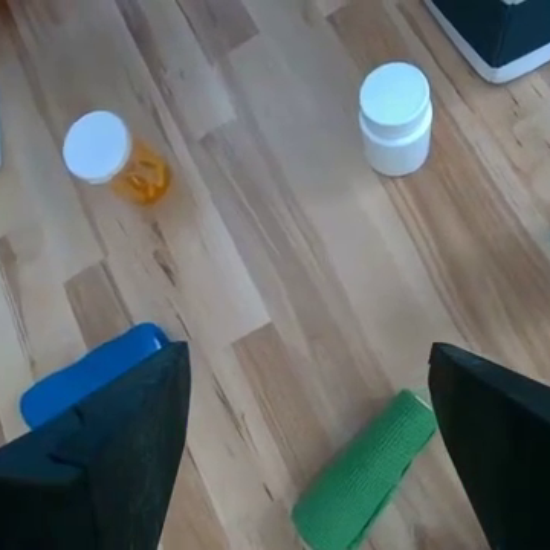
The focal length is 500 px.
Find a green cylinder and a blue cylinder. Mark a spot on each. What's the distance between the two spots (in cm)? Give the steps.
Green cylinder: at (365, 468), depth ≈ 27.6 cm
Blue cylinder: at (90, 375), depth ≈ 33.0 cm
Difference in the image plane ≈ 17.7 cm
Depth difference = 33.0 - 27.6 = 5.4 cm
Distance = sqrt(difference in the image plane^2 + depth difference^2) = sqrt(17.7^2 + 5.4^2) = 18.5 cm
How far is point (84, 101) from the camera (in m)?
0.402
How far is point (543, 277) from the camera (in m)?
0.293
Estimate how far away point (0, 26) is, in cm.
44.1
